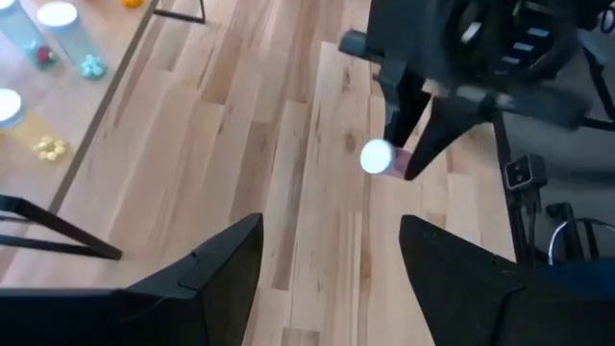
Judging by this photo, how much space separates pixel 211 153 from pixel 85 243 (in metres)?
0.192

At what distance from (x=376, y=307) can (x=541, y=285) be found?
0.359 meters

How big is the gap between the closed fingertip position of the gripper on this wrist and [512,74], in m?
0.179

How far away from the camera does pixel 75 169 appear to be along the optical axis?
0.851ft

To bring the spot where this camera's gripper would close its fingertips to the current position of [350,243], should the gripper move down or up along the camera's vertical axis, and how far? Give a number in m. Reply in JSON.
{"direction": "down", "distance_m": 0.072}

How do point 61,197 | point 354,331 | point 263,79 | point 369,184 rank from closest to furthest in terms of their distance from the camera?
point 61,197 < point 354,331 < point 369,184 < point 263,79

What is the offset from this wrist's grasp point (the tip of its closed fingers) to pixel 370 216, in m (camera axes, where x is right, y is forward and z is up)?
(0.075, 0.326, -0.038)

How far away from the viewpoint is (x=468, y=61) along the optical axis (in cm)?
19.1

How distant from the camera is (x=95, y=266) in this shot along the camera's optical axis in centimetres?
35.9

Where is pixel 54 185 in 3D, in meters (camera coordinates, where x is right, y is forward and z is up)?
(-0.203, 0.244, -0.008)

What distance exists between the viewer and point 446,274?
7.8 cm

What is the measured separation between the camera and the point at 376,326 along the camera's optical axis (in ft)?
1.248

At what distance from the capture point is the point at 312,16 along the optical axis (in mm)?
577

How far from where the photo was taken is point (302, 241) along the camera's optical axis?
407 mm

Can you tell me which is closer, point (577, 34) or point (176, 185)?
point (577, 34)

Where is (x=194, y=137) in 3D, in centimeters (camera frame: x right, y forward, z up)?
(-16.3, 44.1, 5.3)

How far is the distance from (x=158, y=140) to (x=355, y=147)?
284mm

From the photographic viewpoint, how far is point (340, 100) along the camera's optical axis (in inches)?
19.98

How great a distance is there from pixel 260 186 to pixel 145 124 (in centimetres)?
18.7

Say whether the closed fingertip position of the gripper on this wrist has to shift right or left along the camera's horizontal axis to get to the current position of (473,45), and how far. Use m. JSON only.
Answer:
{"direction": "right", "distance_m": 0.088}

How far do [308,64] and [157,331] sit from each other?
20.84 inches

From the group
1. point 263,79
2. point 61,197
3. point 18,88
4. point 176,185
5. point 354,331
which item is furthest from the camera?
point 263,79

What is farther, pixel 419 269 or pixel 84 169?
pixel 84 169

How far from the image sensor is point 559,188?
132.2 centimetres

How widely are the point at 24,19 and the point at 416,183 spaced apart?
0.469 meters

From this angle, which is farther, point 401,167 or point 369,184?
point 369,184

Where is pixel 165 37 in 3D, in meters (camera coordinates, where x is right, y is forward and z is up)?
(-0.236, 0.506, 0.227)
